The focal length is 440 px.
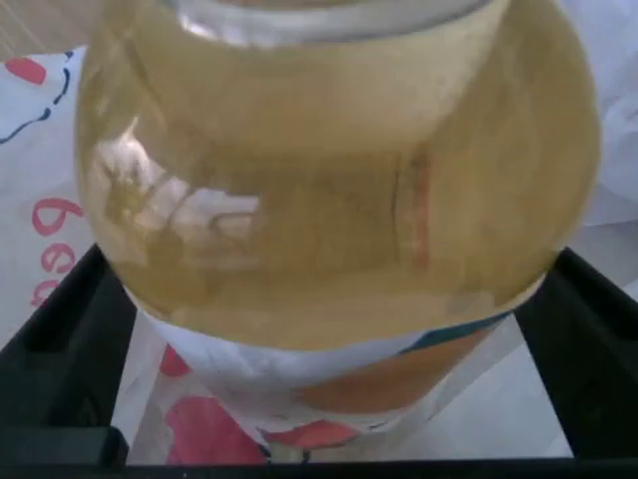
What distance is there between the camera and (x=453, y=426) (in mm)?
157

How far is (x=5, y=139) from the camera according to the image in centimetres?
12.0

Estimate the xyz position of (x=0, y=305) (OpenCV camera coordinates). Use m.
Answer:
(-0.105, 0.022, 0.133)

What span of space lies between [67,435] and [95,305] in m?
0.03

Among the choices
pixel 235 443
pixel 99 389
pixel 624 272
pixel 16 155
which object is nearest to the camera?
pixel 99 389

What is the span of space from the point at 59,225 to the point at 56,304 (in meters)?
0.08

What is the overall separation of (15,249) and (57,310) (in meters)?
0.08

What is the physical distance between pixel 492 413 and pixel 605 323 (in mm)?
89

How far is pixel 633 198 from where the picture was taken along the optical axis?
20.3 cm

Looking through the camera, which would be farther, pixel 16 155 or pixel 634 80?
pixel 634 80

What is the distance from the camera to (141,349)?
15.7cm

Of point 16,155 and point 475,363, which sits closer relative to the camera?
point 16,155

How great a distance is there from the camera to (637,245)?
0.633 ft

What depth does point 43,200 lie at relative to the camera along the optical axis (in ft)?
0.45

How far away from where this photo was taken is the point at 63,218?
5.66 inches

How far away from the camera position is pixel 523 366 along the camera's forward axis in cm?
16.9

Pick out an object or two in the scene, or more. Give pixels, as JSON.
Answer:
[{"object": "bottle", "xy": [336, 200]}]

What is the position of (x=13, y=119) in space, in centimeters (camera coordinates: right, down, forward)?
(-9.1, -3.6, 12.0)
